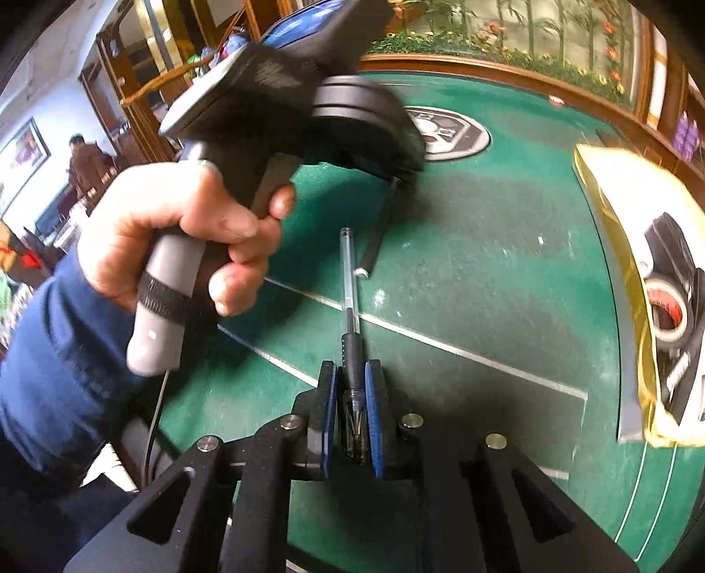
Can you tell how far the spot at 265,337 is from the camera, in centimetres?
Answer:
15.4 centimetres
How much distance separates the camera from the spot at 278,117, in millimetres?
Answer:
76 millimetres
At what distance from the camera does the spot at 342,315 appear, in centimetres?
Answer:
15.5 centimetres
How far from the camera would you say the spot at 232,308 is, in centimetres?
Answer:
11.2 centimetres
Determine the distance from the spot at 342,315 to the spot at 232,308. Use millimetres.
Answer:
64 millimetres
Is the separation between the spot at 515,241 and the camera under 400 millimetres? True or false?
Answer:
true
